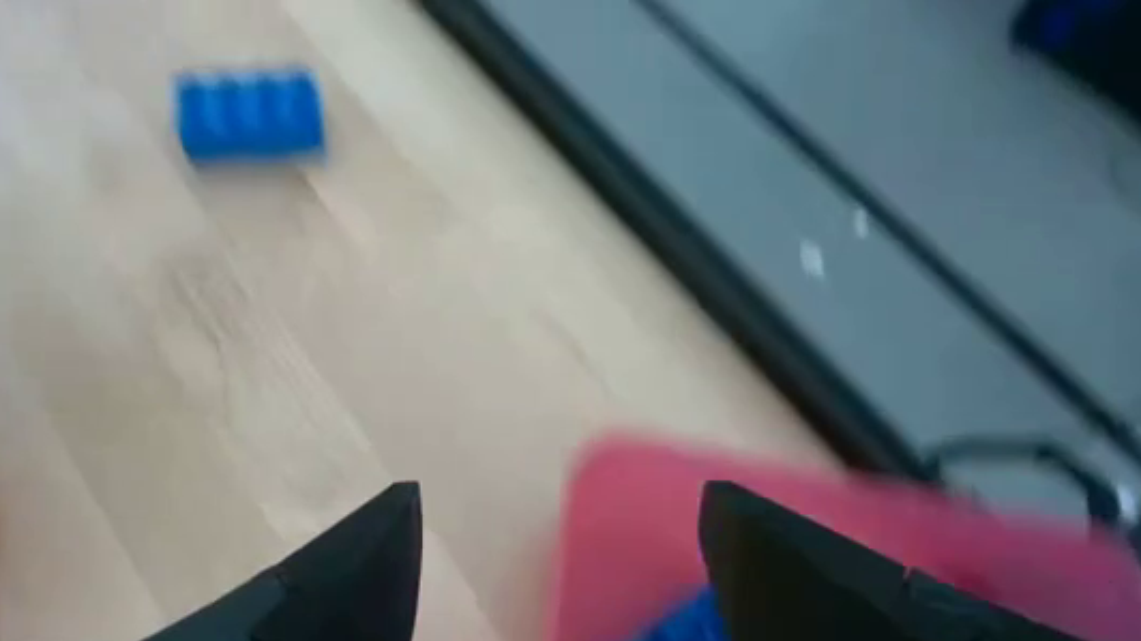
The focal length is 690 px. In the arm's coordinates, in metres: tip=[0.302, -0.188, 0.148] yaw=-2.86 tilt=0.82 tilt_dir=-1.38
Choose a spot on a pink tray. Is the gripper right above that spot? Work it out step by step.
Pink tray: pixel (1064, 577)
Where the gripper would land: (480, 630)
Gap right in the image ≈ 0.188 m
Gap up in the image ≈ 0.013 m
Image right, in the arm's axes = (cos(yaw), sin(yaw)) = (cos(-2.86), sin(-2.86)) = (-0.961, -0.278)
Image up, in the arm's axes = (-sin(yaw), cos(yaw)) = (0.278, -0.961)
Move = gap right × image right + gap up × image up = 0.188 × (-0.961, -0.278) + 0.013 × (0.278, -0.961) = (-0.177, -0.065) m
Goal = tip + move = (0.302, -0.188) + (-0.177, -0.065) = (0.125, -0.253) m
Length of the move = √((-0.177)² + (-0.065)²) = 0.189 m
Lined up (within 0.02 m)? 0.189 ≥ 0.02, so no
